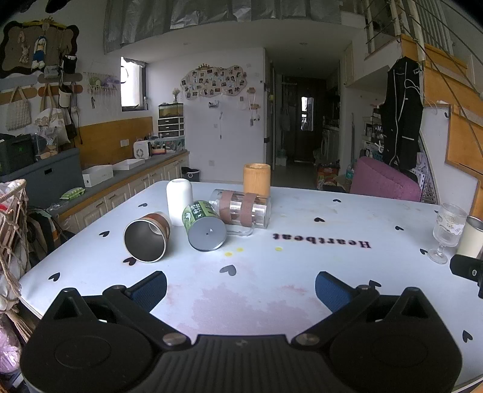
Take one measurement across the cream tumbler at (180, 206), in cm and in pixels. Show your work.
True span ≈ 10.6 cm
Opposite edges: (178, 178), (182, 225)
Span in the image = √((182 − 178)² + (225 − 178)²) = 47 px
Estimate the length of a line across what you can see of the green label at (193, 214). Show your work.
True span ≈ 6.3 cm
Opposite edges: (182, 220), (211, 206)
Span in the image = √((211 − 182)² + (220 − 206)²) = 32 px
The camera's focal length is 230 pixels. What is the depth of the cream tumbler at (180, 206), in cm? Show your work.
Distance = focal length × true span / span in the image = 230 × 10.6 / 47 = 51.9 cm
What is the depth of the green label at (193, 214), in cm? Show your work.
Distance = focal length × true span / span in the image = 230 × 6.3 / 32 = 45.3 cm
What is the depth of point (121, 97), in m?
2.154
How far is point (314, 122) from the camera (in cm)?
402.5
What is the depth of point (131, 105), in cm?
248.3
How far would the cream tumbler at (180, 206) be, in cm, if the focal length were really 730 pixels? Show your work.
Distance = focal length × true span / span in the image = 730 × 10.6 / 47 = 164.6 cm
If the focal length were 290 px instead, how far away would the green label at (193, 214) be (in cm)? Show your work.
Distance = focal length × true span / span in the image = 290 × 6.3 / 32 = 57.1 cm
